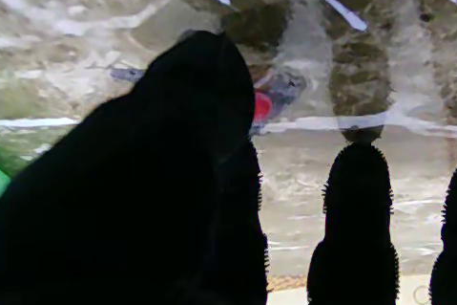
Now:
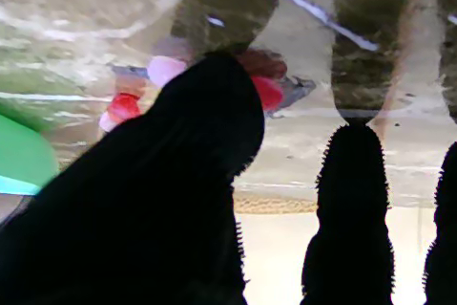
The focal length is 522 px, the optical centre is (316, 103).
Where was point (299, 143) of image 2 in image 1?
[282, 174]
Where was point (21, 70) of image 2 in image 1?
[18, 82]
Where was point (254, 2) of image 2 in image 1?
out of view
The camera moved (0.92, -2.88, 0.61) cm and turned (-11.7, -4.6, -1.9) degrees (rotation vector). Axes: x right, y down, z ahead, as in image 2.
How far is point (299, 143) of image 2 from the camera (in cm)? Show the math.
In image 1: (282, 174)
Lens distortion: small
With the camera's turn undone = (282, 174) rotated by (11.7, 4.6, 1.9) degrees = (324, 66)
Disparity in y = 66 - 143 = -77 px
Pixels from centre = 66 - 103 = -37 px
Depth = (focal length * move down - pixels from centre * move ahead) / disparity = (522 * (-2.88) - (-37) * 0.61) / (-77) = (-1503.36 - (-22.57)) / (-77) = -1480.79 / (-77) = 19.2 cm
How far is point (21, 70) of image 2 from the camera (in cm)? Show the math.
In image 1: (18, 82)
Lens distortion: small
With the camera's turn undone = (18, 82) rotated by (11.7, 4.6, 1.9) degrees = (66, -33)
Disparity in y = -33 - 70 = -103 px
Pixels from centre = -33 - 103 = -136 px
Depth = (focal length * move down - pixels from centre * move ahead) / disparity = (522 * (-2.88) - (-136) * 0.61) / (-103) = (-1503.36 - (-82.96)) / (-103) = -1420.4 / (-103) = 13.8 cm
